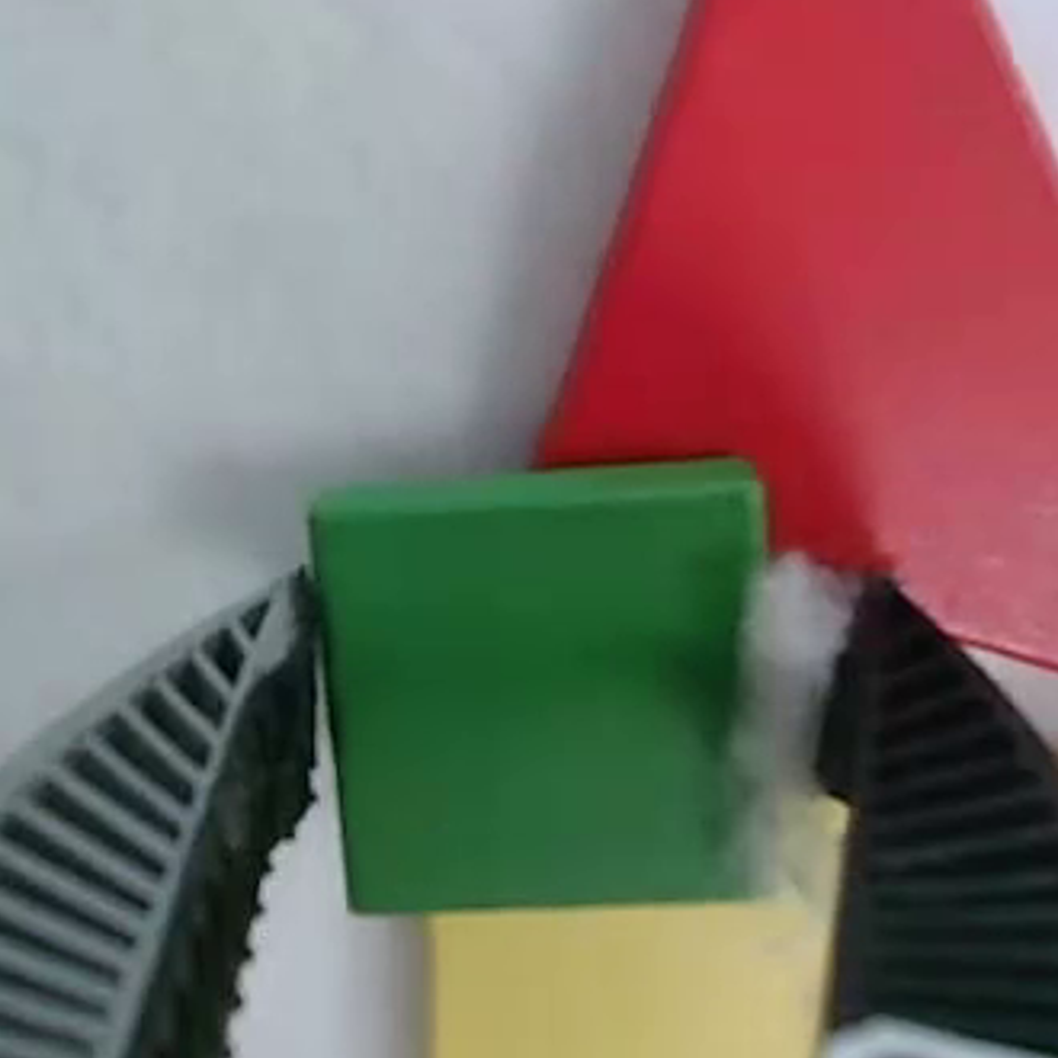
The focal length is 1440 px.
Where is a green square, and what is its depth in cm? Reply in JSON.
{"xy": [537, 687], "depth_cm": 12.1}
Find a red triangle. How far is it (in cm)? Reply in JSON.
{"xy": [880, 280], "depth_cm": 11.8}
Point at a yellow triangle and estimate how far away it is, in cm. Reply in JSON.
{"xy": [607, 1033], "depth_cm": 14.3}
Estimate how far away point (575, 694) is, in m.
0.12
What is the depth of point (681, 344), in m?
0.12
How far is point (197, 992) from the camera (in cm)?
9.3
